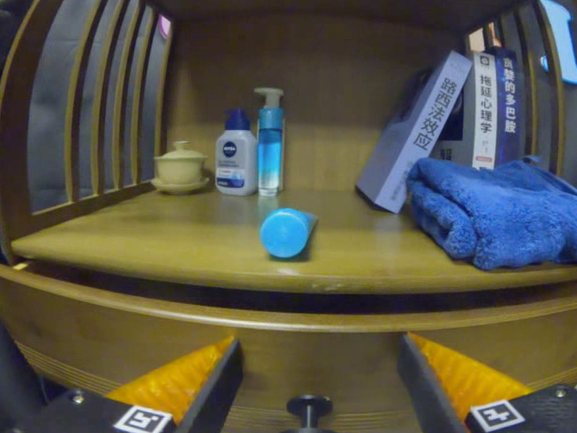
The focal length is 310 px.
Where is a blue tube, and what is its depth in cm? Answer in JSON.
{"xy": [287, 232], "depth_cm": 19.8}
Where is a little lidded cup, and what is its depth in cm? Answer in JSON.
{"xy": [180, 167], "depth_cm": 41.0}
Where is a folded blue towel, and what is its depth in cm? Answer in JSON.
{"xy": [513, 214], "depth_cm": 18.6}
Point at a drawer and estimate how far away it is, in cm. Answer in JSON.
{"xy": [314, 347], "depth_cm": 14.4}
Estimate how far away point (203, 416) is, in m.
0.08
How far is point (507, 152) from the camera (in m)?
0.34
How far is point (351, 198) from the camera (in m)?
0.46
